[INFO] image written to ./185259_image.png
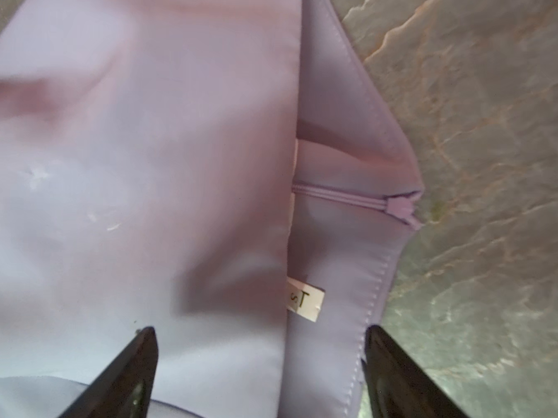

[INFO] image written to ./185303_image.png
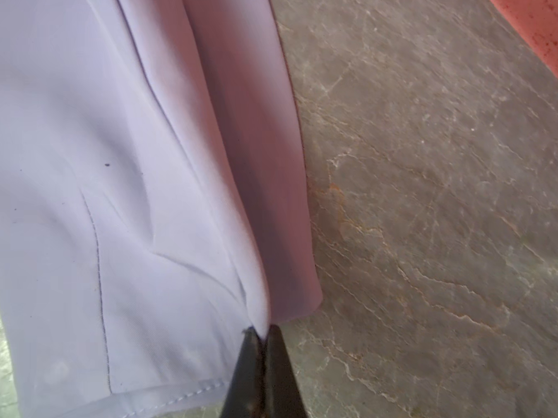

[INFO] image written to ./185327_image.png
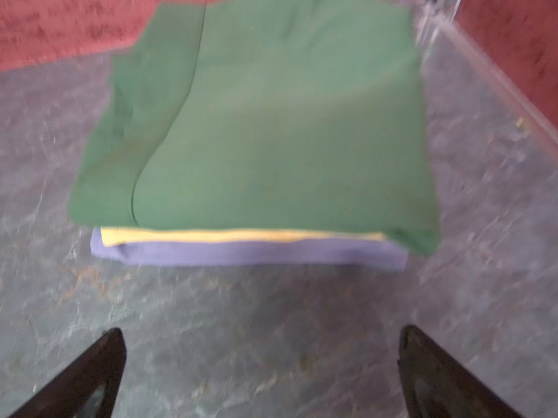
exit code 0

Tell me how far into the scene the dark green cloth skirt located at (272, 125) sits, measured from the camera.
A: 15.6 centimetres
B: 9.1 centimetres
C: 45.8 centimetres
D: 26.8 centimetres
A
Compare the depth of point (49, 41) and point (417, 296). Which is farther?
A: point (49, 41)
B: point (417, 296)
A
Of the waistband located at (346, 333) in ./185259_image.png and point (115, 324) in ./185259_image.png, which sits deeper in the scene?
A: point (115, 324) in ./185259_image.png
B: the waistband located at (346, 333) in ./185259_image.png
B
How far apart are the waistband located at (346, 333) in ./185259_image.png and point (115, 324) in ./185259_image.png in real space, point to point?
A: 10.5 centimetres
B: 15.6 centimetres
A
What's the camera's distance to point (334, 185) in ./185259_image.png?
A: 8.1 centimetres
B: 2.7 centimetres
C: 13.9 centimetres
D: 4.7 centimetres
C
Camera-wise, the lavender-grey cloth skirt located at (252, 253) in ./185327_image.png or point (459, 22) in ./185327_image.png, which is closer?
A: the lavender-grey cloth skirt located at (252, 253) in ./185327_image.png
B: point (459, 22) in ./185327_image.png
A
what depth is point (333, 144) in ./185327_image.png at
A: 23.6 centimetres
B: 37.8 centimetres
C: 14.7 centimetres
C
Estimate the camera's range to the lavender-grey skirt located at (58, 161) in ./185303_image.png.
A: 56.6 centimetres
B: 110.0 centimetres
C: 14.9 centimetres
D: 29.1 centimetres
C
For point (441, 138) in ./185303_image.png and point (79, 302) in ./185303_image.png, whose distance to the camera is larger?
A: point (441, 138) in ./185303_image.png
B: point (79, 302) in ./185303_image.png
A
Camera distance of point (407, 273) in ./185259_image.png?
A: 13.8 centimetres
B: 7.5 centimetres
A
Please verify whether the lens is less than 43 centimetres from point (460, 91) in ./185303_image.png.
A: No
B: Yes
B
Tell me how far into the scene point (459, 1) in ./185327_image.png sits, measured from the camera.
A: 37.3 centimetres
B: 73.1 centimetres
A
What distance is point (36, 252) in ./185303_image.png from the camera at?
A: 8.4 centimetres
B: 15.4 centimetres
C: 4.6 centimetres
B
